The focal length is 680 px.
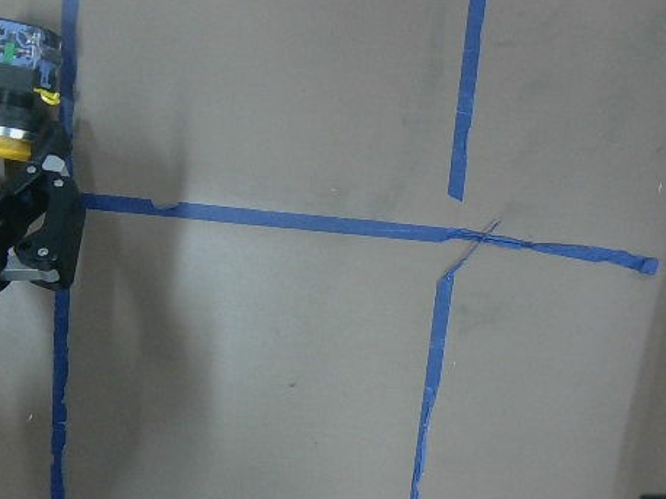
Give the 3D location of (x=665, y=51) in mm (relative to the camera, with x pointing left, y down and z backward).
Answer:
(-202, -120, -402)

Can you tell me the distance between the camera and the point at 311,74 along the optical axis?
41.5 centimetres

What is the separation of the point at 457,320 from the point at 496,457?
0.100 metres

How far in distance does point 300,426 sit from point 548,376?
16.8 centimetres

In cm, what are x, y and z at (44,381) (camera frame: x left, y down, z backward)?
(18.9, 8.7, -45.3)

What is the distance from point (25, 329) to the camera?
0.448 meters

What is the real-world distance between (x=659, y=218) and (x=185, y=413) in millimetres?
332

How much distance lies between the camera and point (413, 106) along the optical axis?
1.361 feet

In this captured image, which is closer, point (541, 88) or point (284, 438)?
point (541, 88)

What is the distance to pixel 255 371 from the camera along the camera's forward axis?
17.52 inches

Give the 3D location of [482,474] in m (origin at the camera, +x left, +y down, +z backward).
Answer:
(-0.101, 0.153, -0.448)

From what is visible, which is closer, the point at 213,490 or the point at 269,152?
the point at 269,152

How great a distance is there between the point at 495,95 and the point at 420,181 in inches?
2.71

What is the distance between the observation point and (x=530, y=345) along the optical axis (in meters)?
0.433

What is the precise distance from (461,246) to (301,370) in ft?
0.432

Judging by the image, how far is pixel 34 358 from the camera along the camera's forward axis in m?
0.451

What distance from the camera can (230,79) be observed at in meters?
0.418

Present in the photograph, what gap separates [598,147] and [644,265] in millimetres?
82

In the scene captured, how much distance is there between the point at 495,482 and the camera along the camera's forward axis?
449 millimetres

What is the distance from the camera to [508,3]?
403 mm

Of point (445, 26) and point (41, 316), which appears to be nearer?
point (445, 26)
